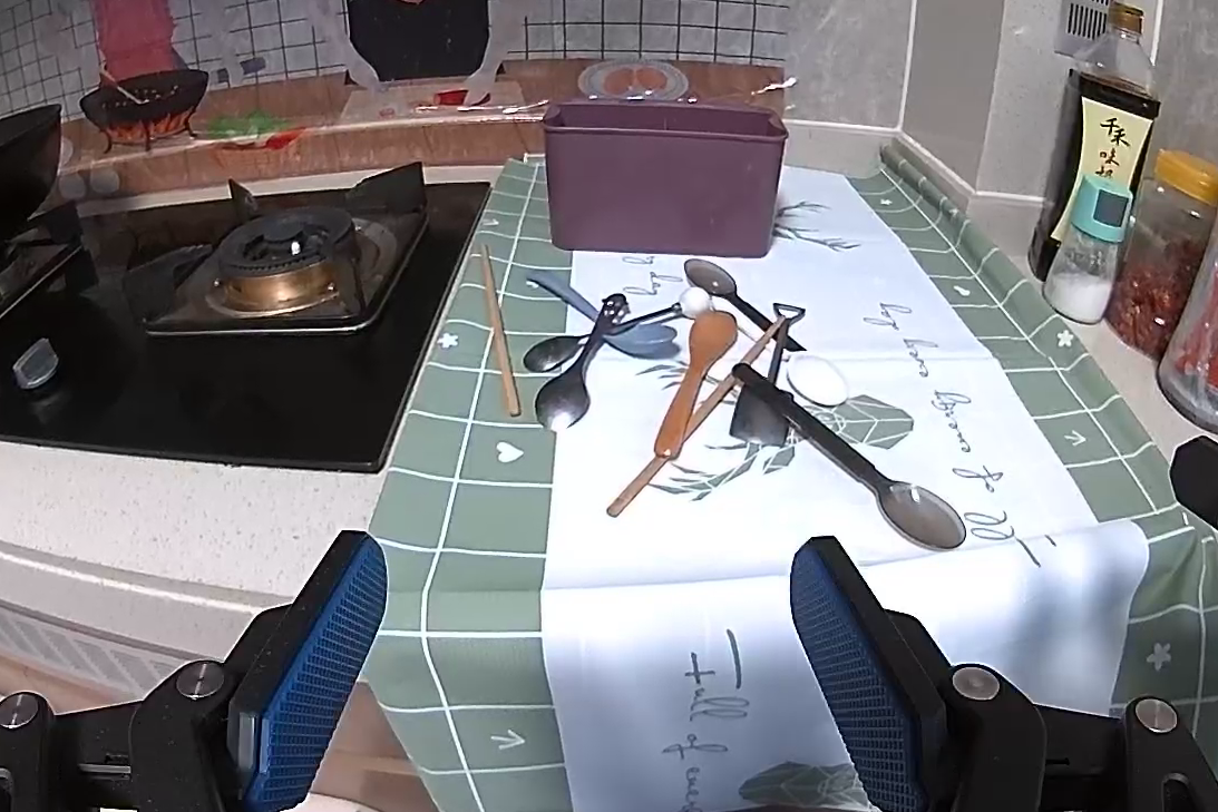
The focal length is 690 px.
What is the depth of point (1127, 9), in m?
0.38
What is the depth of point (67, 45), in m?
0.65
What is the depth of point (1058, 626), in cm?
25.2
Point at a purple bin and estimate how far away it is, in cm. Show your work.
Pixel: (635, 176)
Opposite edges: (546, 173), (776, 183)
Size in the image = √((776 − 546)² + (183 − 173)²) = 230 px
Real size ≈ 18.1 cm
Distance from the camera = focal length × real size ÷ size in the image = 690 × 18.1 ÷ 230 = 54.3 cm
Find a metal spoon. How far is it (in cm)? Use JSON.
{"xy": [919, 512], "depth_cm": 30.4}
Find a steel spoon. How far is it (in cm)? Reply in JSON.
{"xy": [709, 276], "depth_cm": 50.4}
